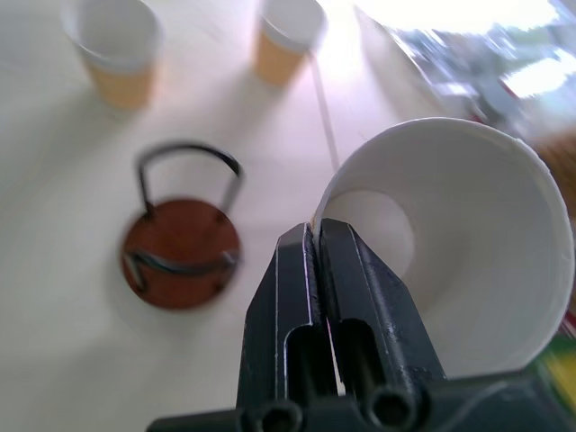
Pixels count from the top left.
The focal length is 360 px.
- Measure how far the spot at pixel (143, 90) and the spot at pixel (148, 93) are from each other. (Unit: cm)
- approx. 1.2 centimetres
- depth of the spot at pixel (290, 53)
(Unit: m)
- approx. 0.364 metres
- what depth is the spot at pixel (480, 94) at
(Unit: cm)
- approx. 47.1 centimetres
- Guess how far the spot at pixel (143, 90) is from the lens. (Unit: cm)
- approx. 32.4 centimetres
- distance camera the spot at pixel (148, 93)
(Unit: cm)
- approx. 33.5 centimetres
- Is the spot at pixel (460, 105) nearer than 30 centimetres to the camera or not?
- no
